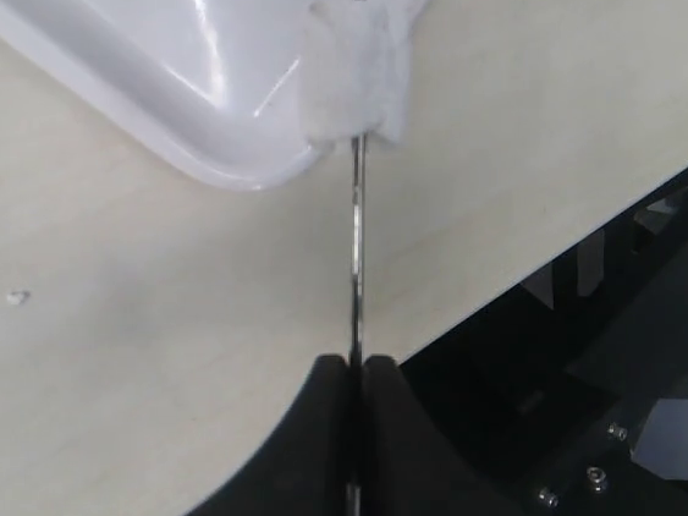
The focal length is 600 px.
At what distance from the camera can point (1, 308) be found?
0.147 meters

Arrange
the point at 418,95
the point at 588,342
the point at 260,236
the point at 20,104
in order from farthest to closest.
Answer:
the point at 588,342, the point at 418,95, the point at 260,236, the point at 20,104

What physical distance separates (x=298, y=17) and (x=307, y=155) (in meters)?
0.039

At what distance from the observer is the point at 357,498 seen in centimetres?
10.8

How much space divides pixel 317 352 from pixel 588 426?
14.8 cm

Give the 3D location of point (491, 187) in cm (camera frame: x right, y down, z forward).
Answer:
(5.9, -2.8, 23.7)

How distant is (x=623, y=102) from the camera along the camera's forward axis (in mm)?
275

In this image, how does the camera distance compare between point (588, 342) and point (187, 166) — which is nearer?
point (187, 166)

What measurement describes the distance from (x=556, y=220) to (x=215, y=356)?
164 mm

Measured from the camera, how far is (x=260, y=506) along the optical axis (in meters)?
0.068

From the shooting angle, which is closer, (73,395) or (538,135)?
(73,395)

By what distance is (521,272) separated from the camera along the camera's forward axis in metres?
0.260

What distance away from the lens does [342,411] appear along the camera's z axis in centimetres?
9.4

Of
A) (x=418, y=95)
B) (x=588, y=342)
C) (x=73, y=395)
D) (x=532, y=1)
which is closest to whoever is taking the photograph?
(x=73, y=395)

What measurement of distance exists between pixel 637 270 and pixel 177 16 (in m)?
0.373

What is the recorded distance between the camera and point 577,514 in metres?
0.261

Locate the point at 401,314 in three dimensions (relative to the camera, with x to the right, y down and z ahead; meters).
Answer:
(0.021, 0.021, 0.225)

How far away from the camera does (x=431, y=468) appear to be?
7.8cm

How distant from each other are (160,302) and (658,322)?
38.0cm

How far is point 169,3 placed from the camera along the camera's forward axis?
15.0 cm

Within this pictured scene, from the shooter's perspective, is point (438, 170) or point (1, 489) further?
point (438, 170)

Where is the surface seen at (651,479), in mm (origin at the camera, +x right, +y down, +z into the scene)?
(135, 97, 269)

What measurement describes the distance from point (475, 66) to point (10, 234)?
0.160 metres
